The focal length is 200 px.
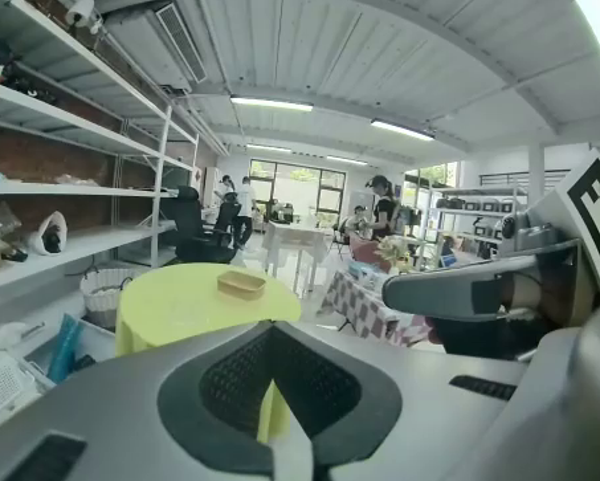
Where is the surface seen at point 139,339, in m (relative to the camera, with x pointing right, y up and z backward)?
(-0.359, -0.239, -0.353)

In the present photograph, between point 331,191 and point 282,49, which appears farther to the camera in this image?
point 331,191

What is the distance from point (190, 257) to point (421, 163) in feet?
19.967

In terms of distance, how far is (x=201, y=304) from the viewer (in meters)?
0.568

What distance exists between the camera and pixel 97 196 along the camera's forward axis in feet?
4.855

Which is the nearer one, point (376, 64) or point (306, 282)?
point (376, 64)

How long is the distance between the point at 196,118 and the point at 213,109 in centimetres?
55.4

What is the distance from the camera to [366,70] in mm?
2094

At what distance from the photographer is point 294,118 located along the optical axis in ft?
12.605

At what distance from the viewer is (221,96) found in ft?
8.638

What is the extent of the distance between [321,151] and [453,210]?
135.12 inches

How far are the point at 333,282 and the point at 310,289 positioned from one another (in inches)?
51.23

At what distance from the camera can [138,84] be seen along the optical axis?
5.340 ft

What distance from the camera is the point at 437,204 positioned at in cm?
418.0

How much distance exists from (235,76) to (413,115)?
308.7 cm

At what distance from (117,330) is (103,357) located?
739 millimetres

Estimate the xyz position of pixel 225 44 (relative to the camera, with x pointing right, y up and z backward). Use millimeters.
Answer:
(-818, 2369, -1675)

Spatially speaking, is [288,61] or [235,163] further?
[235,163]

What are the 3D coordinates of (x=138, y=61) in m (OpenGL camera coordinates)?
(-1.801, 2.070, -1.338)

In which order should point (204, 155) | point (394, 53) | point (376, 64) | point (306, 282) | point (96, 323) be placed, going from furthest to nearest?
point (204, 155)
point (306, 282)
point (376, 64)
point (394, 53)
point (96, 323)

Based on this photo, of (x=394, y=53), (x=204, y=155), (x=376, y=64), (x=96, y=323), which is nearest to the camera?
(x=96, y=323)

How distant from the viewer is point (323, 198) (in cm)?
552.5

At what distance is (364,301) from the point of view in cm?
102.2
